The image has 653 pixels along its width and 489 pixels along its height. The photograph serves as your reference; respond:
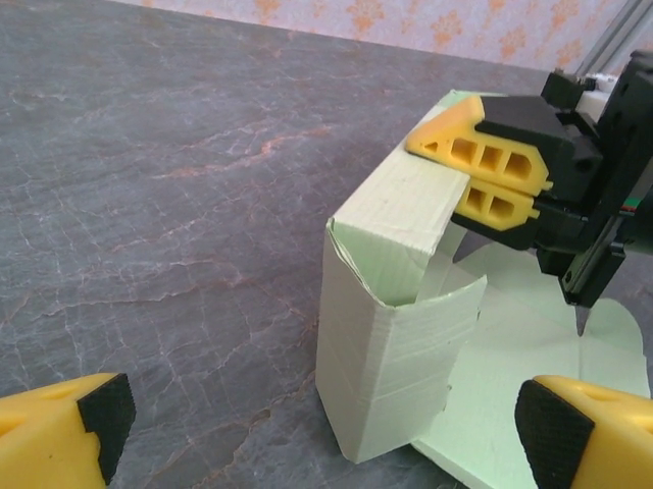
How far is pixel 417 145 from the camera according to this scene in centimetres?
18.6

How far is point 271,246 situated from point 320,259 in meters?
0.03

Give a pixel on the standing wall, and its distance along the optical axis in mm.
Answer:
[464, 181], 171 mm

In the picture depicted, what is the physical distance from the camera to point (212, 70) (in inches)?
15.93

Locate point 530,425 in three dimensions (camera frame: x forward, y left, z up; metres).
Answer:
(0.088, -0.046, -0.040)

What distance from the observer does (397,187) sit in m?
0.16

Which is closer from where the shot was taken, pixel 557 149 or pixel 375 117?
pixel 557 149

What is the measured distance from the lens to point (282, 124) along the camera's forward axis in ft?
1.21

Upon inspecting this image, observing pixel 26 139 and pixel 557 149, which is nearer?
pixel 557 149

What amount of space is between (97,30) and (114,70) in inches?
3.30

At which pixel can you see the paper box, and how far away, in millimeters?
(398, 336), 123 millimeters

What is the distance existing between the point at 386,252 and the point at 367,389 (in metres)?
0.05

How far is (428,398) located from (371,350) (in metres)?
0.05

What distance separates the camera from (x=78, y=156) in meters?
0.27

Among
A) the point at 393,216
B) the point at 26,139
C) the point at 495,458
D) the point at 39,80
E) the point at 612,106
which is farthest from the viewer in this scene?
the point at 39,80

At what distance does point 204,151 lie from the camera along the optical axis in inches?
12.30

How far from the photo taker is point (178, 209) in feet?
0.86

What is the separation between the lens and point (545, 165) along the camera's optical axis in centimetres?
15.9

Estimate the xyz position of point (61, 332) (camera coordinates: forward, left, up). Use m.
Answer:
(0.190, 0.124, -0.042)
